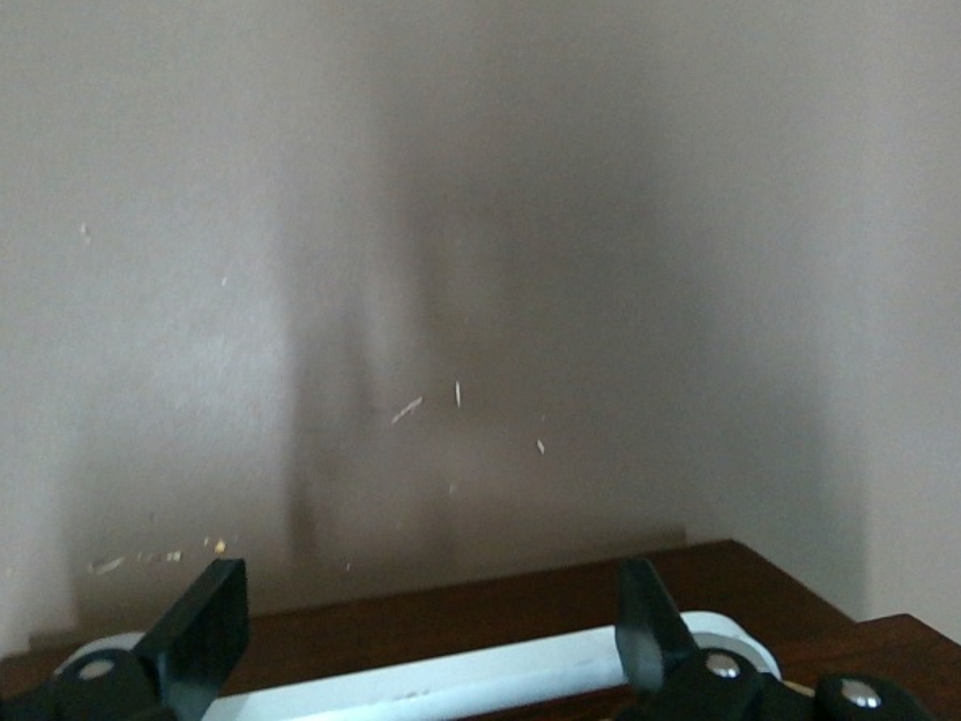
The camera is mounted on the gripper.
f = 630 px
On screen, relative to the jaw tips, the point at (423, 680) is lower.
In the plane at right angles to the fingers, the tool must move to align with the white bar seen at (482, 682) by 0.01 m right and 0.03 m down.
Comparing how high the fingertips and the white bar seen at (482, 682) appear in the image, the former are higher.
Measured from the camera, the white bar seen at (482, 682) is 0.17 m away.
